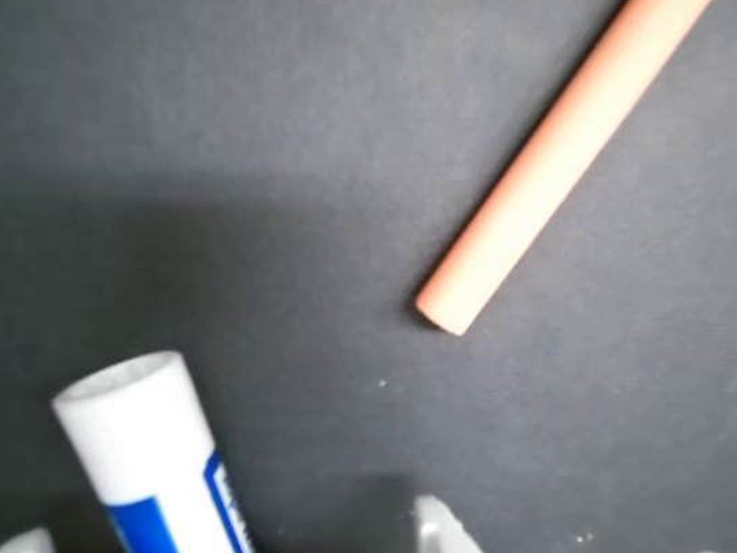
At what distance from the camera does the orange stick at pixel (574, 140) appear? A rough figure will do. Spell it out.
Seven centimetres.
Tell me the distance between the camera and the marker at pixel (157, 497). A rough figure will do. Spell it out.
Seven centimetres.
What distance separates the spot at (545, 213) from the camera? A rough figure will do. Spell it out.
Seven centimetres.
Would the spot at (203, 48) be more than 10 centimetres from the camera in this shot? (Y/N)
N.
